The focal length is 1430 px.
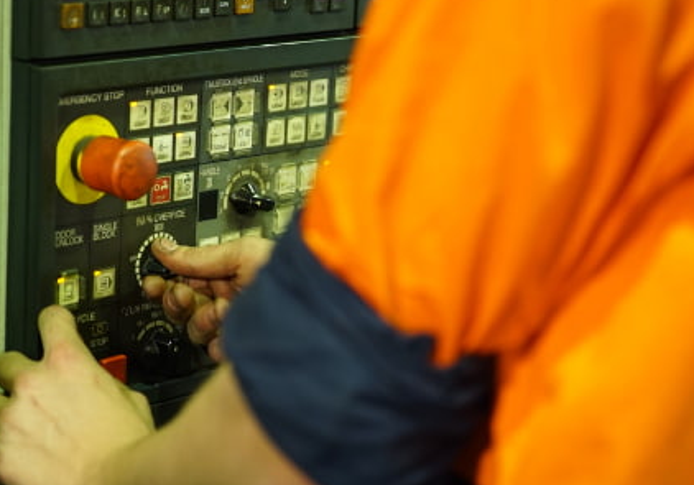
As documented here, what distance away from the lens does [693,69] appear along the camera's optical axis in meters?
0.53

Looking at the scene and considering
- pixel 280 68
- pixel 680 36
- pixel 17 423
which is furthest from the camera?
pixel 280 68

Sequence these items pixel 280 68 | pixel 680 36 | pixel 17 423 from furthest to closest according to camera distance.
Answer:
pixel 280 68 > pixel 17 423 > pixel 680 36

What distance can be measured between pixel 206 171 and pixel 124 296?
0.10 m

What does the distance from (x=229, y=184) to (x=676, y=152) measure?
52 cm

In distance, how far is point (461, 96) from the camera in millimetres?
530

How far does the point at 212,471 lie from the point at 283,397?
0.23ft

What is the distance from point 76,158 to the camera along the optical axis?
903mm

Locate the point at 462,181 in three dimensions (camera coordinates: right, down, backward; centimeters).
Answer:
(4, -2, -53)

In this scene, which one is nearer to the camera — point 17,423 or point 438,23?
point 438,23

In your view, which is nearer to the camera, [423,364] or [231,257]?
[423,364]

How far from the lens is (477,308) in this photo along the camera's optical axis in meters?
0.56

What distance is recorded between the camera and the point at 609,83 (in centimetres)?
53

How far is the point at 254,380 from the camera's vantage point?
58 centimetres

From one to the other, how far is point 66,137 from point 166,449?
0.99 ft

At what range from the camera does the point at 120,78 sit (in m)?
0.91

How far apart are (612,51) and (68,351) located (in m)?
0.46

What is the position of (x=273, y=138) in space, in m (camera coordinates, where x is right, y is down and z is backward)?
(-0.05, -0.07, -1.03)

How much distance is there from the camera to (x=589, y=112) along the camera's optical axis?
1.72 ft

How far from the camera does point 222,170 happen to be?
39.7 inches

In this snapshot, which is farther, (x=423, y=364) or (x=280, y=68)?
(x=280, y=68)

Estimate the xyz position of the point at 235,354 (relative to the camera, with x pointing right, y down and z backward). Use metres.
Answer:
(-0.05, 0.05, -0.59)
